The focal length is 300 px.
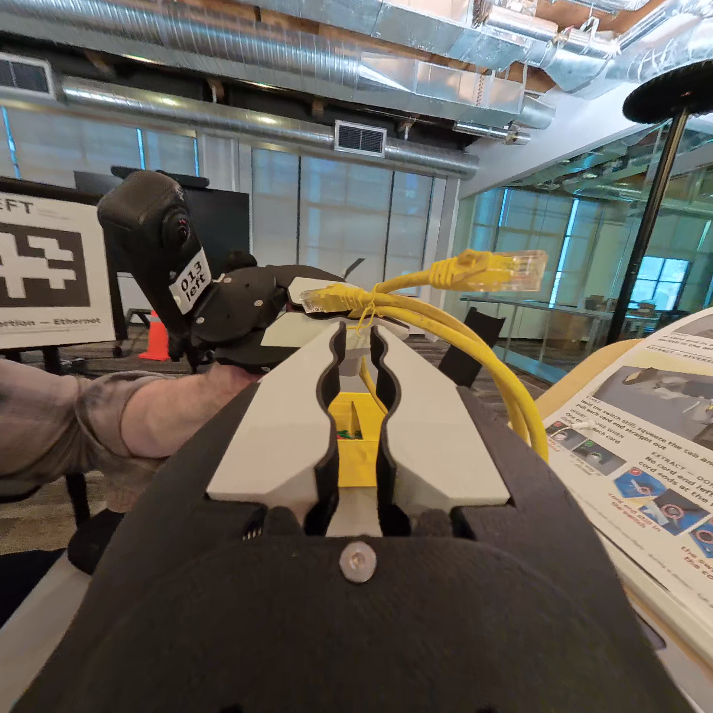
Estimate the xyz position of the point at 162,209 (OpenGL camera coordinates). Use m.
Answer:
(-0.100, 0.076, -0.155)

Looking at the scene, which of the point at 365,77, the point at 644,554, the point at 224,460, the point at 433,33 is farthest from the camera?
the point at 365,77

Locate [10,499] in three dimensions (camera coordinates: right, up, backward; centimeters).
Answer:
(-42.9, -17.7, -37.2)

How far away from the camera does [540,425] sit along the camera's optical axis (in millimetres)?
134

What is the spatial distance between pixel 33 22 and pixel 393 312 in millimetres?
4239

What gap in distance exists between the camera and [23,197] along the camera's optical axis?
1.788 feet

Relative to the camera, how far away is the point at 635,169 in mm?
3957

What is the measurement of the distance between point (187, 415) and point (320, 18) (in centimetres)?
310.1

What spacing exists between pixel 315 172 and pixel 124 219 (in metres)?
5.47

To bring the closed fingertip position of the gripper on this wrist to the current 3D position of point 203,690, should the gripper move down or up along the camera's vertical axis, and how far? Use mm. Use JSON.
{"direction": "down", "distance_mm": 56}

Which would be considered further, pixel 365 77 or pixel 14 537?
pixel 365 77

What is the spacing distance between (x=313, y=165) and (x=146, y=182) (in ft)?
17.94

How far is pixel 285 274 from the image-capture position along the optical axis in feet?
0.74

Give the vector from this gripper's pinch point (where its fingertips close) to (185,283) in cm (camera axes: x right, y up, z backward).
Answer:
(-11.2, 3.3, -4.3)

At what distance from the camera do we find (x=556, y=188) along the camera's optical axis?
16.134 feet

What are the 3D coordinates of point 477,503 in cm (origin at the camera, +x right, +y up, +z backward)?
(2.5, -3.1, -6.3)

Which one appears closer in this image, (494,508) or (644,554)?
(494,508)

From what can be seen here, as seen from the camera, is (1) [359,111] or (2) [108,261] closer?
(2) [108,261]

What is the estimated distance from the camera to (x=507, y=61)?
2.39 metres

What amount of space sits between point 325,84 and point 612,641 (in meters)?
3.73

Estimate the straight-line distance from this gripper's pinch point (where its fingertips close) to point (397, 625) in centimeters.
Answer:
12.2

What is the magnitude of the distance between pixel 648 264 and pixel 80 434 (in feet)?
21.31

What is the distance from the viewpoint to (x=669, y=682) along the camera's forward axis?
41 millimetres

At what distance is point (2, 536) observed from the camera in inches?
46.67

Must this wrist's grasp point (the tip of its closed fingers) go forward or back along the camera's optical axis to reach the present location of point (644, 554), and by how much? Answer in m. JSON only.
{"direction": "forward", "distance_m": 0.073}

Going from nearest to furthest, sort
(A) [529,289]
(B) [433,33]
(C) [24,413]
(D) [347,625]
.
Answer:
(D) [347,625] < (A) [529,289] < (C) [24,413] < (B) [433,33]

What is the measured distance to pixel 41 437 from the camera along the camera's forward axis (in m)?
0.31
